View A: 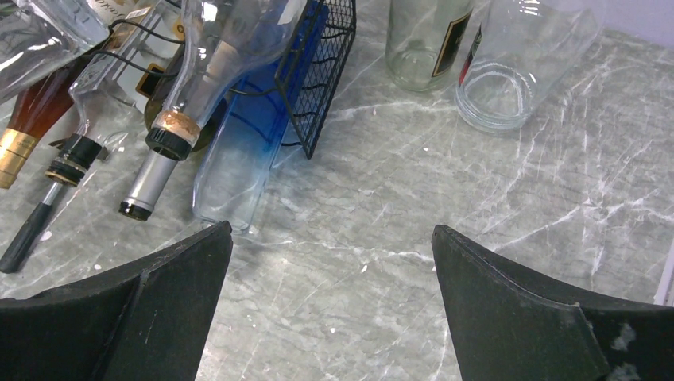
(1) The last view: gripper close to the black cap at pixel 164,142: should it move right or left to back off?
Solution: right
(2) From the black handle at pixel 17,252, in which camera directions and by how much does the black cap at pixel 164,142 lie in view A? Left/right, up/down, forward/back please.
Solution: 241mm to the right, 100mm up and 150mm back
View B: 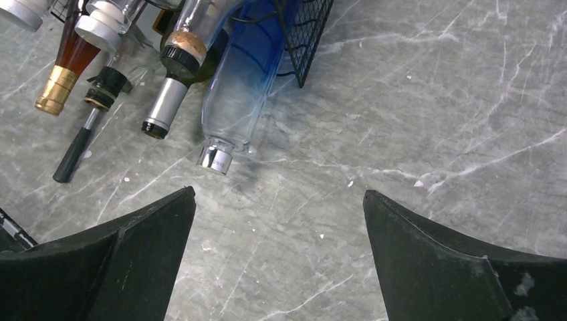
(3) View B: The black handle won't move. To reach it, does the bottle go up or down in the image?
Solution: down
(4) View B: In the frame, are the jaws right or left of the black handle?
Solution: right
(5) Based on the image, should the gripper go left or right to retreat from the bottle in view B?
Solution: right
